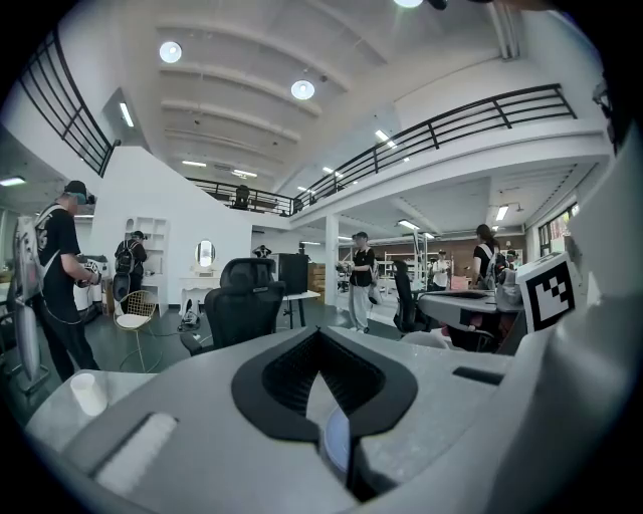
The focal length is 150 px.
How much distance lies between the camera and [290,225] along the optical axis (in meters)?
5.493

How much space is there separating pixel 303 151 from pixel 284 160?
1.241m

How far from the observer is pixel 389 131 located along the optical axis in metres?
3.869

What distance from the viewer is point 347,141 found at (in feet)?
14.537

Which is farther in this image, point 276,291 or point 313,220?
point 313,220

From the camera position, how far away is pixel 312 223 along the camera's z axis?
4763 millimetres

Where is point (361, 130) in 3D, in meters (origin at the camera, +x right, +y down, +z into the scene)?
(1.354, -3.924, 3.955)

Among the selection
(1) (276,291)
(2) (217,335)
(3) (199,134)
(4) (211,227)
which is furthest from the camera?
(3) (199,134)

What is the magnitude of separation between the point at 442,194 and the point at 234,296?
3.717 m

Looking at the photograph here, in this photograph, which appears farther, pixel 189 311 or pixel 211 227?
pixel 211 227

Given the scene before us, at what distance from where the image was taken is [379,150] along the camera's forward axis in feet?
9.233

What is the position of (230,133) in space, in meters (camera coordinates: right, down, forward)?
(-3.112, -4.250, 4.071)

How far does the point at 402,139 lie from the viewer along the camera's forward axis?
7.749 ft

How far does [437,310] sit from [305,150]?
6.282m

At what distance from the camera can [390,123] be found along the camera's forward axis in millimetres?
3596

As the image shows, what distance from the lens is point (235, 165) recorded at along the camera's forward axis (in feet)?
18.093

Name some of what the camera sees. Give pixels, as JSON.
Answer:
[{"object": "black mezzanine railing", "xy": [452, 119]}, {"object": "walls", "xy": [165, 201]}]

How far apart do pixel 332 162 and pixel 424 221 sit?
403.1 centimetres
